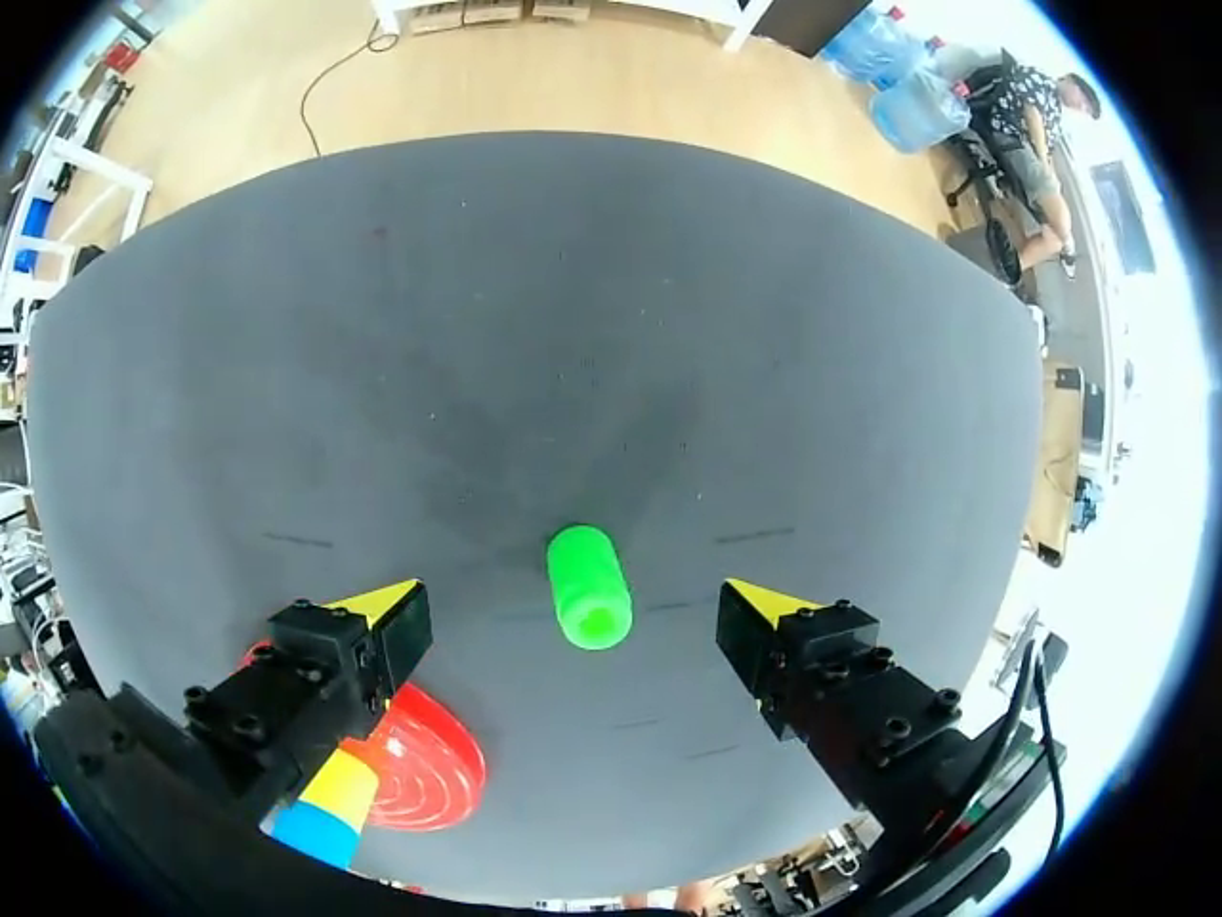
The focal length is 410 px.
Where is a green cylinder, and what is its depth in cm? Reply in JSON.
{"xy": [592, 597], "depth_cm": 11.6}
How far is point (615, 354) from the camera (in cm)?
15.8
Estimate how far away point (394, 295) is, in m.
0.14
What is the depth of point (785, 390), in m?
0.17
